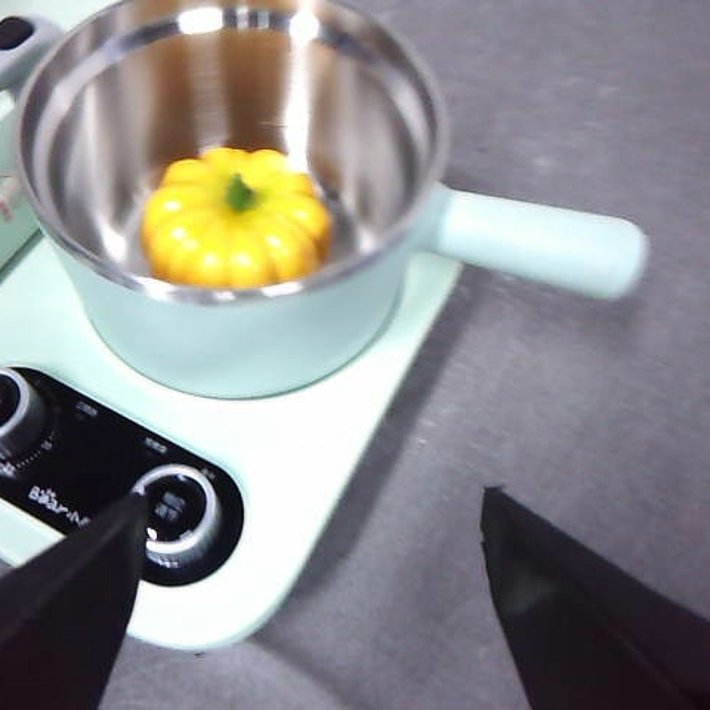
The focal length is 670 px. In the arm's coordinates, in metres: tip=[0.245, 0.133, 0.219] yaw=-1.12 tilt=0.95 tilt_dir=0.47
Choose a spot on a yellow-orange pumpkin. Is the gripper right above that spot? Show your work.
Yellow-orange pumpkin: at (237, 219)
Spot straight below the gripper: (321, 672)
Offset right in the image ≈ -0.034 m
Offset up in the image ≈ 0.149 m
Image right, in the arm's axes = (cos(yaw), sin(yaw)) = (cos(-1.12), sin(-1.12)) = (0.436, -0.900)
Image up, in the arm's axes = (-sin(yaw), cos(yaw)) = (0.900, 0.436)
Move = offset right × image right + offset up × image up = -0.034 × (0.436, -0.900) + 0.149 × (0.900, 0.436) = (0.119, 0.096) m
New position = tip + move = (0.245, 0.133) + (0.119, 0.096) = (0.364, 0.229) m
Distance to move = √(0.119² + 0.096²) = 0.153 m
Lined up (within 0.02 m)? 0.153 ≥ 0.02, so no
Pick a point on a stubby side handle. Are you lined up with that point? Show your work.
Stubby side handle: at (545, 244)
Spot straight below the gripper: (321, 672)
Offset right in the image ≈ 0.086 m
Offset up in the image ≈ 0.135 m
Image right, in the arm's axes = (cos(yaw), sin(yaw)) = (cos(-1.12), sin(-1.12)) = (0.436, -0.900)
Image up, in the arm's axes = (-sin(yaw), cos(yaw)) = (0.900, 0.436)
Move = offset right × image right + offset up × image up = 0.086 × (0.436, -0.900) + 0.135 × (0.900, 0.436) = (0.159, -0.019) m
New position = tip + move = (0.245, 0.133) + (0.159, -0.019) = (0.404, 0.114) m
Distance to move = √(0.159² + (-0.019)²) = 0.160 m
Lined up (within 0.02 m)? 0.160 ≥ 0.02, so no
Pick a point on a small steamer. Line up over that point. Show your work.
Small steamer: at (271, 318)
Spot straight below the gripper: (321, 672)
Offset right in the image ≈ -0.017 m
Offset up in the image ≈ 0.091 m
Image right, in the arm's axes = (cos(yaw), sin(yaw)) = (cos(-1.12), sin(-1.12)) = (0.436, -0.900)
Image up, in the arm's axes = (-sin(yaw), cos(yaw)) = (0.900, 0.436)
Move = offset right × image right + offset up × image up = -0.017 × (0.436, -0.900) + 0.091 × (0.900, 0.436) = (0.074, 0.055) m
New position = tip + move = (0.245, 0.133) + (0.074, 0.055) = (0.319, 0.188) m
Distance to move = √(0.074² + 0.055²) = 0.092 m
Lined up already (within 0.02 m)? 0.092 ≥ 0.02, so no
